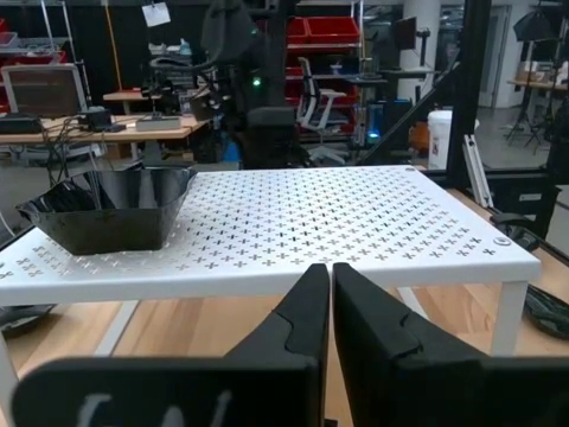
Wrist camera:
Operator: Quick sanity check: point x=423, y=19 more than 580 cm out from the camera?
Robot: no
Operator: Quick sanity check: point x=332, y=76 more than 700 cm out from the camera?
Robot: no
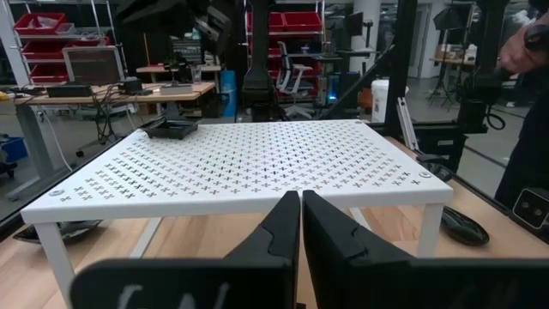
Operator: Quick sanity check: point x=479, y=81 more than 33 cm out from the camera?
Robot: yes
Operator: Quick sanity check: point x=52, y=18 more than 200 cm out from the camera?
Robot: yes
